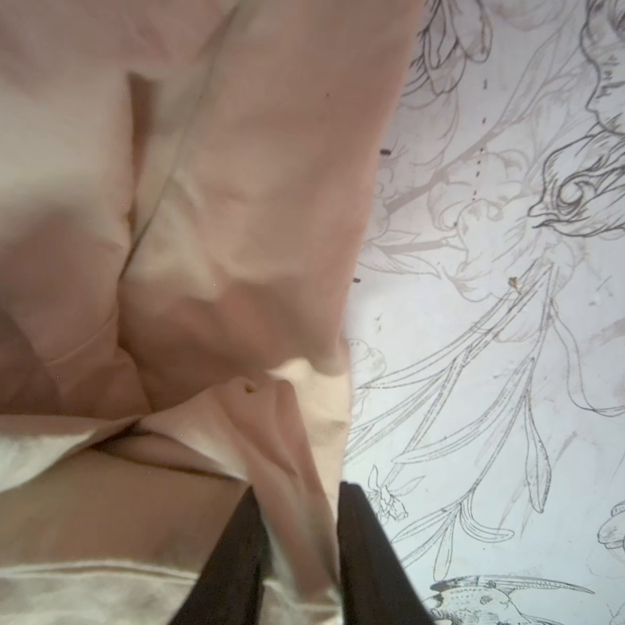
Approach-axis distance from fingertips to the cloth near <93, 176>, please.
Approximately 0.039 metres.
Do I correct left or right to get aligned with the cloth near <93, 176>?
Going by the photo, left.
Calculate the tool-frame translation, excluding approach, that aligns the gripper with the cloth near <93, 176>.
You'd move 0.060 metres left and 0.074 metres up.
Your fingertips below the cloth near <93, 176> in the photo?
Yes.
